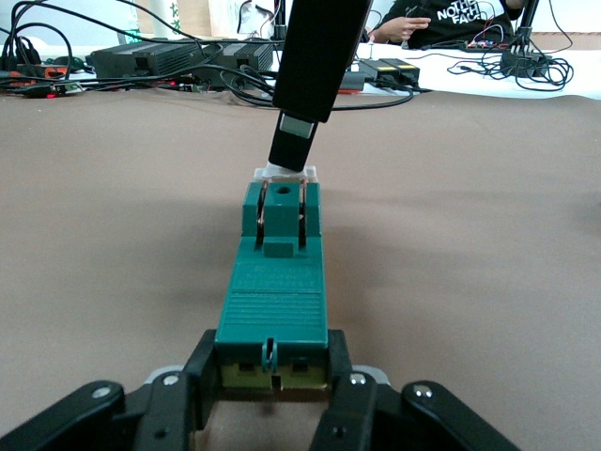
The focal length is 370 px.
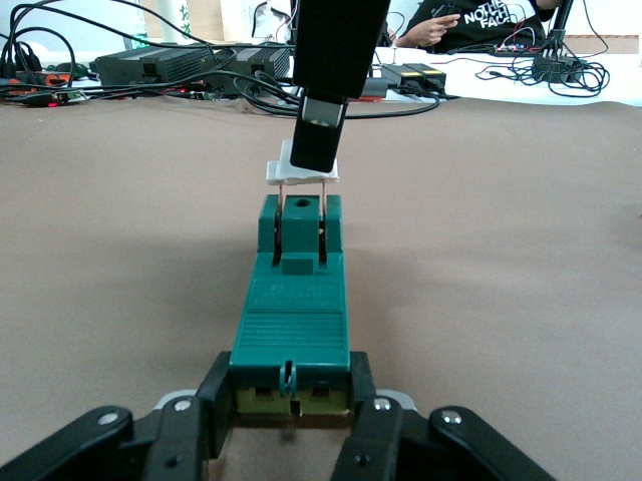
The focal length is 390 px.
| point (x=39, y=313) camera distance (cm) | 20 |
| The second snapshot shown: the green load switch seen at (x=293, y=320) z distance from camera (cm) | 15 |
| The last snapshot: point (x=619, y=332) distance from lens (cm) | 19 |
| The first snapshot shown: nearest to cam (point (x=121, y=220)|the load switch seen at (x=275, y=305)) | load switch seen at (x=275, y=305) |
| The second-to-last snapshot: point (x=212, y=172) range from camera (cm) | 33 |
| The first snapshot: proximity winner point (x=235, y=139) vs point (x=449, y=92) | point (x=235, y=139) |
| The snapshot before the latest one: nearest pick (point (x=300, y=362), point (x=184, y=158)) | point (x=300, y=362) |
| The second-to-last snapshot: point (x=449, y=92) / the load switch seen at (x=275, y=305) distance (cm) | 58 |
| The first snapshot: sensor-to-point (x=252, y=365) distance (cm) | 14 |
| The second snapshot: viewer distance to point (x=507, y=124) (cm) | 49 |
